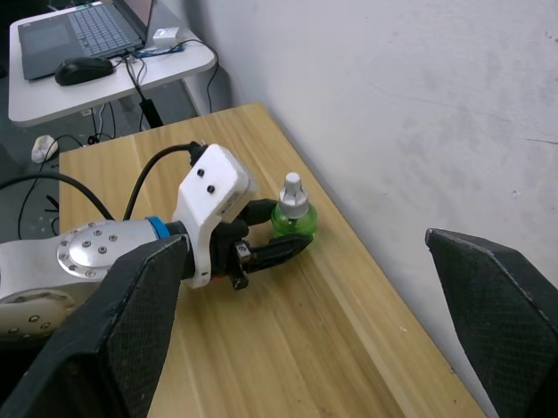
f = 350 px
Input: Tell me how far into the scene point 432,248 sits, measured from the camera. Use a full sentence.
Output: From where the picture was taken, point 432,248 is about 10.1 cm away.
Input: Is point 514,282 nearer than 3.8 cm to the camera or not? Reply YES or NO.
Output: NO
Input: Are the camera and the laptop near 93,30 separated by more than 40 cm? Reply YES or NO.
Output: YES
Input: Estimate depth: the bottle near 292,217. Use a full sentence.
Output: From the lens, the bottle near 292,217 is about 31.4 cm away.
